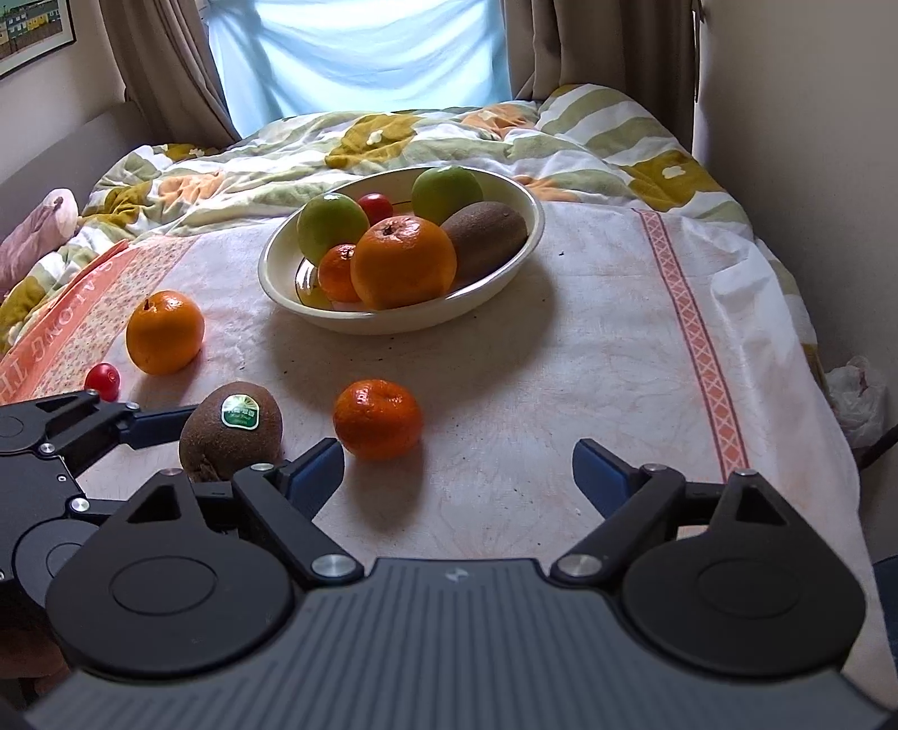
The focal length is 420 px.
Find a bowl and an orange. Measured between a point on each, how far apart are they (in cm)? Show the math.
Bowl: pixel (285, 267), depth: about 28.3 cm
Orange: pixel (403, 262), depth: about 20.7 cm
Gap in the image plane: about 9.8 cm
Depth gap = 28.3 - 20.7 = 7.6 cm
Total distance = sqrt(gap in the image plane^2 + depth gap^2) = sqrt(9.8^2 + 7.6^2) = 12.4 cm
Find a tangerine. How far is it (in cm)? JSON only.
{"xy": [166, 328], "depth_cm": 22.3}
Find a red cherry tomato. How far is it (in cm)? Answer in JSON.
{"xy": [104, 378], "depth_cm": 22.6}
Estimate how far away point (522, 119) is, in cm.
102.9
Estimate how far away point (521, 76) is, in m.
1.096
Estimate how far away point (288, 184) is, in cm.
83.3
